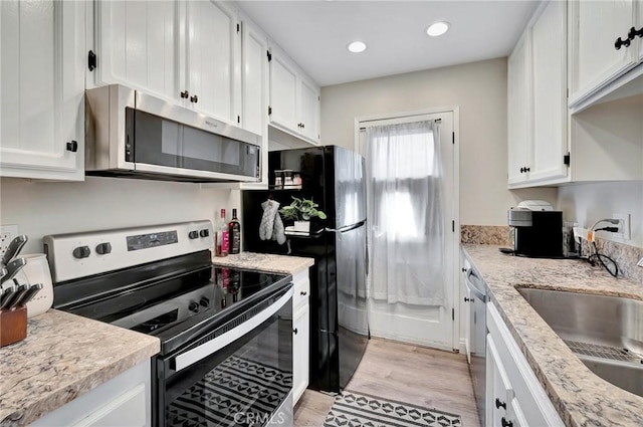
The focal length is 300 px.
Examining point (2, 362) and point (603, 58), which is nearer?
point (2, 362)

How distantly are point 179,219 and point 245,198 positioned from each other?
57 centimetres

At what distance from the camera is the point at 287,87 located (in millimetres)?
2332

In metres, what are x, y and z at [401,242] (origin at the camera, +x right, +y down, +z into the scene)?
(0.73, 0.27, 2.70)

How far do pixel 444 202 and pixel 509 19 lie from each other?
1354 mm

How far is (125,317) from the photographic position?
3.40ft

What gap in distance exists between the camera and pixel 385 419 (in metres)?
1.78

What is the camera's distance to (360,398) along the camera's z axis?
1.97m

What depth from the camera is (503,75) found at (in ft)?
8.05

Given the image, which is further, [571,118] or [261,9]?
[261,9]

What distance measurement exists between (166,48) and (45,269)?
994 millimetres

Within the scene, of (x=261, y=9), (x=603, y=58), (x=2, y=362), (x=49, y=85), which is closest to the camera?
(x=2, y=362)

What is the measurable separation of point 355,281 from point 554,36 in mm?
1922

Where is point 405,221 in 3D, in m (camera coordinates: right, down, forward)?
(0.76, 0.07, 2.68)

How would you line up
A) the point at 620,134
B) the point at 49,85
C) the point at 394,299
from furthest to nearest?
1. the point at 394,299
2. the point at 620,134
3. the point at 49,85

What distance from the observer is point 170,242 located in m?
1.58

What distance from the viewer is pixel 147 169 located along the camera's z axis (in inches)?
42.5

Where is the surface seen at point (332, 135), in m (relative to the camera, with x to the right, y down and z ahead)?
(0.11, -0.79, 2.98)

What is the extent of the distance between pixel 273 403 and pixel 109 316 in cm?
83

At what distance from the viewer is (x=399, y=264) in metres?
2.71

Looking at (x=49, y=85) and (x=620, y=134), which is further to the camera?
(x=620, y=134)

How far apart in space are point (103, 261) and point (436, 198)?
2.37 m

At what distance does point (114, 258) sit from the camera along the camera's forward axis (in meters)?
1.30
